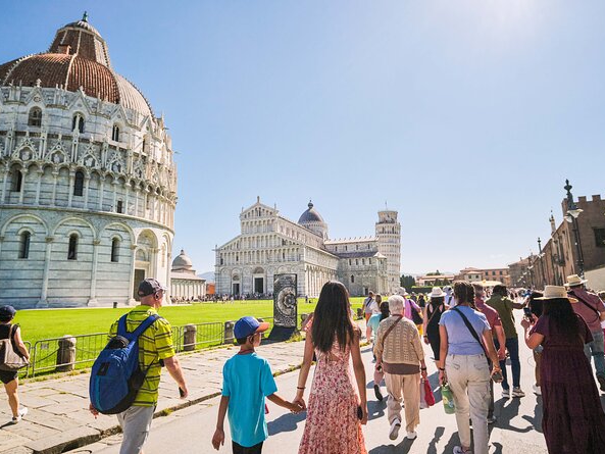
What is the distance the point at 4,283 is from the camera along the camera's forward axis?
27.6 meters

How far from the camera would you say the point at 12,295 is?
90.2ft

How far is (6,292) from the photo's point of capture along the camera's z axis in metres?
27.4

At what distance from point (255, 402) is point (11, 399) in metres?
4.72

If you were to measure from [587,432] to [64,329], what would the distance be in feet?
56.0

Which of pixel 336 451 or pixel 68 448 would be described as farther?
pixel 68 448

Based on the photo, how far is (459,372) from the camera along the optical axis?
427 centimetres

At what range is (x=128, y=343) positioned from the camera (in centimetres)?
329

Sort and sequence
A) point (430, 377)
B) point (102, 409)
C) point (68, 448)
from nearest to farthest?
point (102, 409), point (68, 448), point (430, 377)

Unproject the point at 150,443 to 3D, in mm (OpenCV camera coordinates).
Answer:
(-2063, 2930, 4789)

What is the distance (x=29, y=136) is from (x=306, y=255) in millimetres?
53061

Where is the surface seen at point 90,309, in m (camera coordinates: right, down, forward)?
(-17.08, 6.66, 28.25)

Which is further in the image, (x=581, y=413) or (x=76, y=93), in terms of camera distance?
(x=76, y=93)

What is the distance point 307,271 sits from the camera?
75209 mm

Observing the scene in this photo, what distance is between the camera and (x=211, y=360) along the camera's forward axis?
403 inches

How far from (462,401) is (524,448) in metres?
1.09

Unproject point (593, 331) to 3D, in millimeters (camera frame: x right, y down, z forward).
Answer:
(5508, 1980, 7068)

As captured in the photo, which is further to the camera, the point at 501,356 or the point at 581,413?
the point at 501,356

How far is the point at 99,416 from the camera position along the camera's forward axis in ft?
18.7

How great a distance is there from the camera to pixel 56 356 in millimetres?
9325

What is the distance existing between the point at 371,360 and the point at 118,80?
130 feet

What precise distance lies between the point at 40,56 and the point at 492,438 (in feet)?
153

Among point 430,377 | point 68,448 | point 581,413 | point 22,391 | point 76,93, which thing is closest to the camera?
point 581,413
